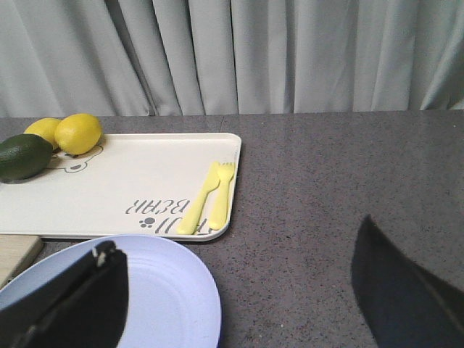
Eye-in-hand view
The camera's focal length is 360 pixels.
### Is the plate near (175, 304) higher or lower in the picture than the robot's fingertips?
lower

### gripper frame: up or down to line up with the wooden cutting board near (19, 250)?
down

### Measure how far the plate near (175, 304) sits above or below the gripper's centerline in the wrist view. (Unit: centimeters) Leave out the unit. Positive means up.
-17.8

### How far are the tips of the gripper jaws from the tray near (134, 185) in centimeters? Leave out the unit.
44.5

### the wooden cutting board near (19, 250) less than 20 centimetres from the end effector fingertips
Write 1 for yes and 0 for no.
0

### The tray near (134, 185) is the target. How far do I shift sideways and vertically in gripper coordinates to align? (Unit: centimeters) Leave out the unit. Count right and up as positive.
[-14.9, -14.5]

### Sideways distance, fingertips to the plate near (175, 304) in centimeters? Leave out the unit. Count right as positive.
-5.8

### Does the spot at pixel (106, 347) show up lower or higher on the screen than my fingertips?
lower

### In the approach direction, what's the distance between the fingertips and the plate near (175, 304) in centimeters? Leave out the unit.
18.2

